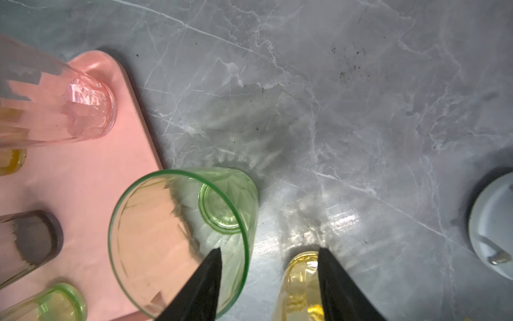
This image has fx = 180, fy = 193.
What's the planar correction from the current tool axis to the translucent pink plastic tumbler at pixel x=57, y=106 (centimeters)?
left by 17.1 cm, then up by 5.6 cm
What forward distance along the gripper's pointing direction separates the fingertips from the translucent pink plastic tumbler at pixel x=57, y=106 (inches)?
3.3 in
